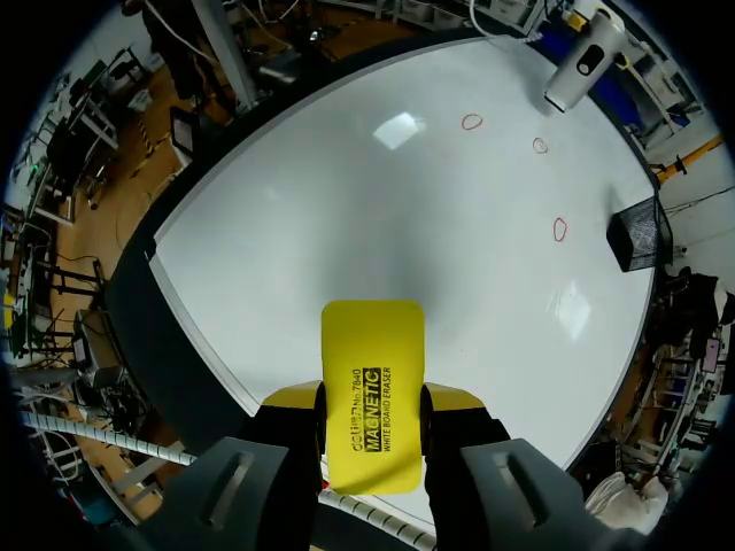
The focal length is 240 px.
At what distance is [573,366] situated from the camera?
0.636 feet

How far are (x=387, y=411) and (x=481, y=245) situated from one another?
171mm

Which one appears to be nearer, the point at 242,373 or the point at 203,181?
the point at 242,373

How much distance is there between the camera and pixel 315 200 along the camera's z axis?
20.3 centimetres

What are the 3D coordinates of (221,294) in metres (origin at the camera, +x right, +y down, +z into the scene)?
(-0.138, 0.012, 0.188)

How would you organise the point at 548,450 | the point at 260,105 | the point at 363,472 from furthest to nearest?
the point at 260,105
the point at 548,450
the point at 363,472

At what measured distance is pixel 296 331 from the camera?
188mm

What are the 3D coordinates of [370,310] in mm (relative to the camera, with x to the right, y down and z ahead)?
(-1, 13, 104)

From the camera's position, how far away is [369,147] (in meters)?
0.212

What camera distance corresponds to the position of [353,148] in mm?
211

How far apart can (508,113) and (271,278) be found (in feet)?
1.163

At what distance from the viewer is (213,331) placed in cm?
18.3

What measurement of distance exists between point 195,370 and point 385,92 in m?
0.366

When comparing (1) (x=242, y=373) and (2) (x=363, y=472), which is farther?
(1) (x=242, y=373)

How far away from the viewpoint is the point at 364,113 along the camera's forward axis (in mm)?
219

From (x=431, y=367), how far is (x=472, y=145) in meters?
0.231

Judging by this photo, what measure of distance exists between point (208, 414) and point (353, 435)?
189mm

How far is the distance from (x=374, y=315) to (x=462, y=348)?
124mm

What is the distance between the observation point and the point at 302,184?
20.4cm

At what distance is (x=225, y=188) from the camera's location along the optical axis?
20.1cm

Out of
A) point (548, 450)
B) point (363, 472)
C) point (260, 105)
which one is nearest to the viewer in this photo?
point (363, 472)

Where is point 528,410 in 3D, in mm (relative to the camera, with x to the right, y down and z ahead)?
(161, 134, 187)
